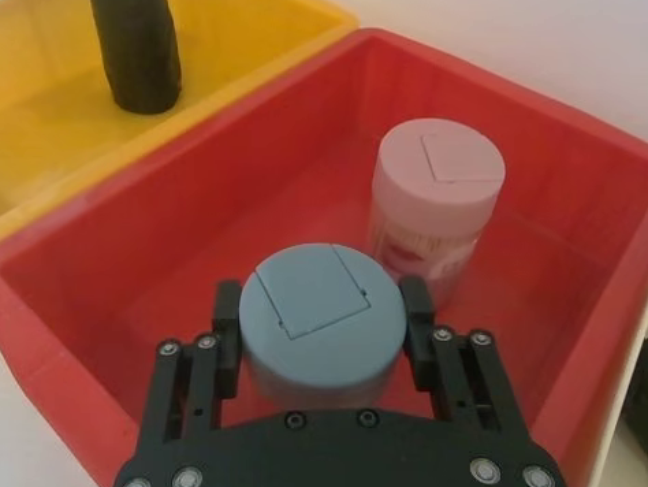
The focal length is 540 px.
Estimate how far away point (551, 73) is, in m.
0.320
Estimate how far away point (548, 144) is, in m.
0.257
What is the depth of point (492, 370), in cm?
14.0
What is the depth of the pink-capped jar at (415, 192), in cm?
20.6
